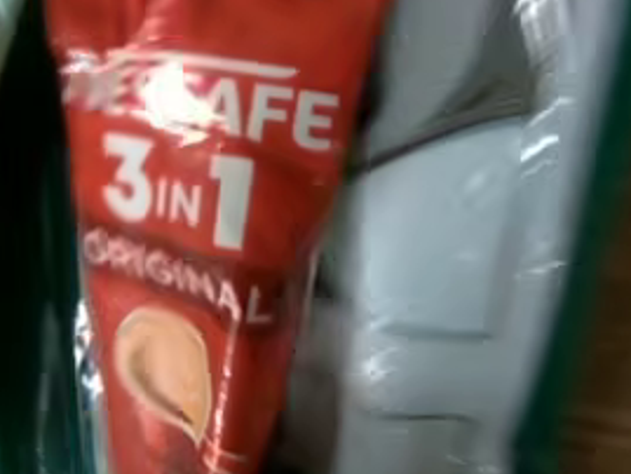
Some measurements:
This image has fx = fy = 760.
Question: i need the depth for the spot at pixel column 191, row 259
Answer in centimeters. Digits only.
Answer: 7.7

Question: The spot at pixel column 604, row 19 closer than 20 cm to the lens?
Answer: yes

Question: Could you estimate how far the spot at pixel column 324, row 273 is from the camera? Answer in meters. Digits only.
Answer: 0.087

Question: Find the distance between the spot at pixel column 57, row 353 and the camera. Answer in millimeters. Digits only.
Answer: 104

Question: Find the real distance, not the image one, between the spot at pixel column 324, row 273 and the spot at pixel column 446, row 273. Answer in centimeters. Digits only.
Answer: 1.3

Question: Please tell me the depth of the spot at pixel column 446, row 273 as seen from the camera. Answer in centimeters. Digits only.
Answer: 8.3

